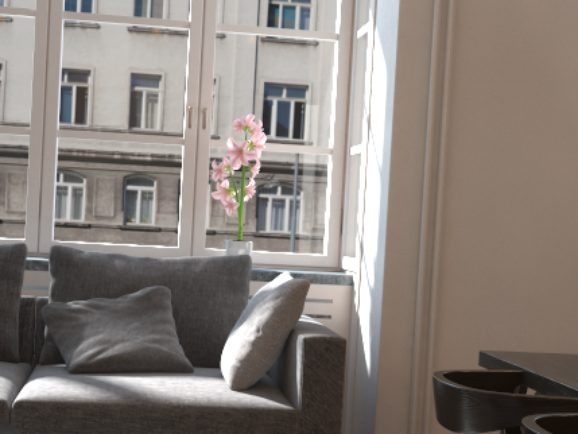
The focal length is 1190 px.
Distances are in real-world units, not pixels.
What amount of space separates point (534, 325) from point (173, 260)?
4.87 feet

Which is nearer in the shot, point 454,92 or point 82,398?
point 82,398

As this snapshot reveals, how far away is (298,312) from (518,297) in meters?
1.00

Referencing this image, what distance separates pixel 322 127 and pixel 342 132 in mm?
52950

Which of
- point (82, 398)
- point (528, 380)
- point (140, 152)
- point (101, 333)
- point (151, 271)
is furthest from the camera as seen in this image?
point (140, 152)

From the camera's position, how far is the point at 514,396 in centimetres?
270

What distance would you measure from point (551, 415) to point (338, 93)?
330cm

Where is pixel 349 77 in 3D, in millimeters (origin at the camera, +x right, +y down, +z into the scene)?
(283, -648, 5580)

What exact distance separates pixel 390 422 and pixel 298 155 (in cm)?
5395

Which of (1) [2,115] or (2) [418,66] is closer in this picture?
(2) [418,66]

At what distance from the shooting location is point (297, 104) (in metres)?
58.6

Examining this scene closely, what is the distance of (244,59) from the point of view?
59022 millimetres

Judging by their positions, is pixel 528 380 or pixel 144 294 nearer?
pixel 528 380

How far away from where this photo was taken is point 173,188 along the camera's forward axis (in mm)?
59145

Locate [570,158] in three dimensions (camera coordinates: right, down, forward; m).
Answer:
(1.12, -0.23, 4.72)

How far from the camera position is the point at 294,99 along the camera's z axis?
58.6 meters

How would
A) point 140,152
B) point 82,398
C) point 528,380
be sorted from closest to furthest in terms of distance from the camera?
point 528,380 → point 82,398 → point 140,152

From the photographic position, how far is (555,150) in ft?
15.5

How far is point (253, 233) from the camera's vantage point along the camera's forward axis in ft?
192

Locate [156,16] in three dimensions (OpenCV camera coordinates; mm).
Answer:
(-6525, -9877, 59522)

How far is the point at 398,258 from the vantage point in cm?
463

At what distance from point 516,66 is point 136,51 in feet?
184

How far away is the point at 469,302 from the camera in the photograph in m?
4.67
